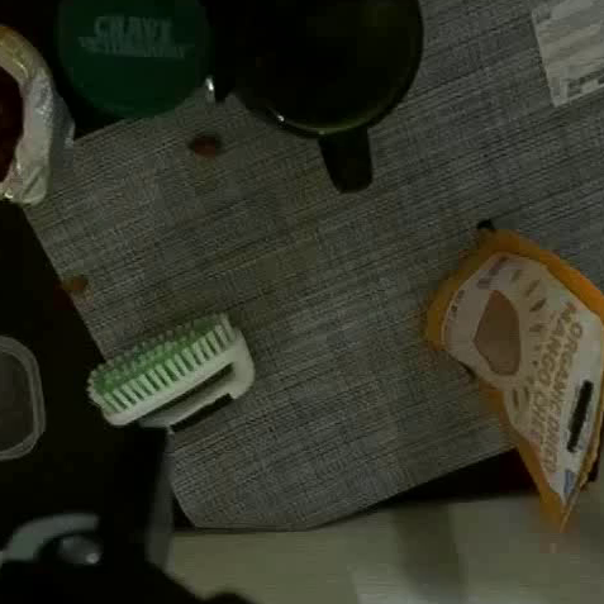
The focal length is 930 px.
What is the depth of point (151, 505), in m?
0.130
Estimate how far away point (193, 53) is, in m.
0.524
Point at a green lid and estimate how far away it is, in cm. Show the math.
Location: (131, 20)
Opposite edges: (66, 69), (199, 2)
Apparent size = sqrt((199 - 66)^2 + (69 - 2)^2) = 149 px
Actual size: about 8.3 cm
Depth = focal length * actual size / apparent size = 930 * 8.3 / 149 = 51.8 cm
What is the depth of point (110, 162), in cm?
55.5
